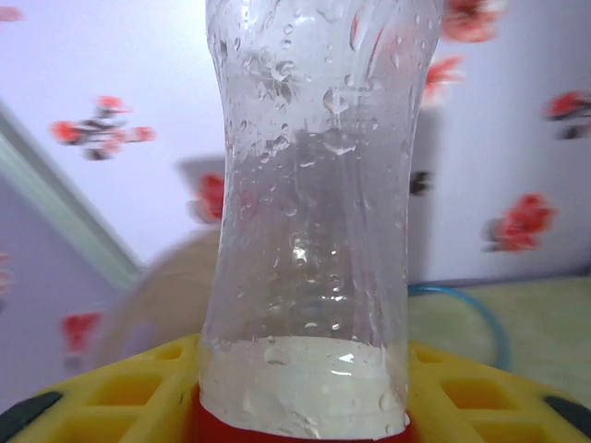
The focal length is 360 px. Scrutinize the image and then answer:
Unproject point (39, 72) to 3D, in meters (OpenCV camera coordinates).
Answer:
(-0.273, -0.159, 0.383)

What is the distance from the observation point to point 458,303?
22.50 inches

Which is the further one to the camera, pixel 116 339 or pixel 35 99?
pixel 35 99

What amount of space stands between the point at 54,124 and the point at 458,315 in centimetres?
61.2

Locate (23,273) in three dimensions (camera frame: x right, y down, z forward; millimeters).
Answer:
(-333, 64, 440)

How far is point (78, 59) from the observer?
14.68 inches

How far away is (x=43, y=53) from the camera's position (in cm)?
36.9

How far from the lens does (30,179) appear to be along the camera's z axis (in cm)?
44.8

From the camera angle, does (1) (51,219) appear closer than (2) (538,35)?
No

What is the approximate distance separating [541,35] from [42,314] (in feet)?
2.100

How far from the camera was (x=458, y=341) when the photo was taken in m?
0.530

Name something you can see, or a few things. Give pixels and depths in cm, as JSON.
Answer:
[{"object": "bin", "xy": [162, 300], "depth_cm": 35.3}]

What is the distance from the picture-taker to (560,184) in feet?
1.504

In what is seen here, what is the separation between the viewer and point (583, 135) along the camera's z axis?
1.349 feet

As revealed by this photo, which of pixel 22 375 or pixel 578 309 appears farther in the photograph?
pixel 578 309

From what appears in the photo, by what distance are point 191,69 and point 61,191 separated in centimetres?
25.4

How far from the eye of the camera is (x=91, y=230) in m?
0.521

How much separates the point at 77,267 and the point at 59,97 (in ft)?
0.798
